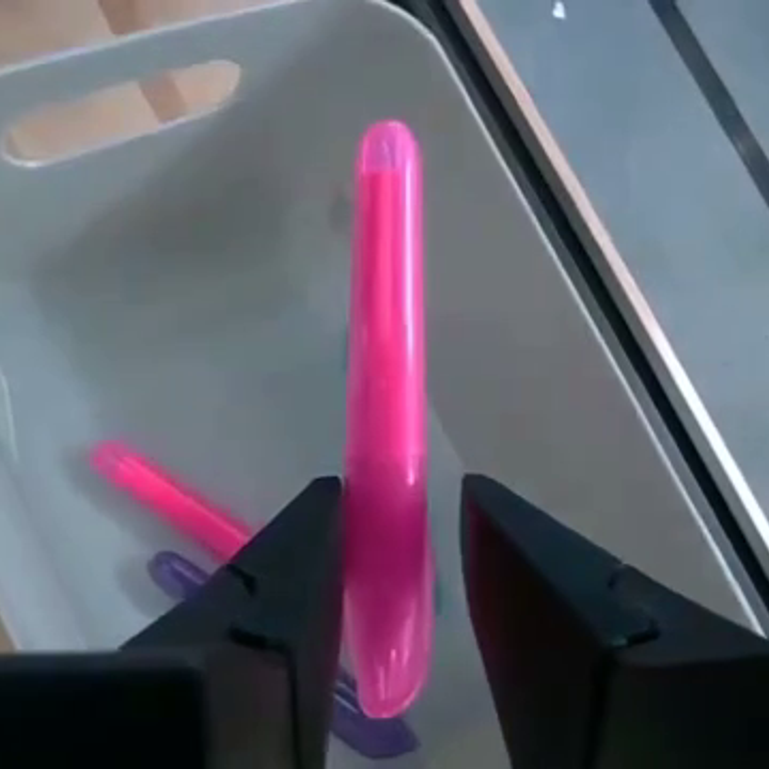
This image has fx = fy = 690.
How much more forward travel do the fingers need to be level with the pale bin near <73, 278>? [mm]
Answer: About 102 mm
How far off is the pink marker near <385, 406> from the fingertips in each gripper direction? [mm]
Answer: Left: 4 mm / up: 15 mm / forward: 4 mm
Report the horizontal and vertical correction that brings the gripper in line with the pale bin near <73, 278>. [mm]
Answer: Left: 89 mm / up: 14 mm
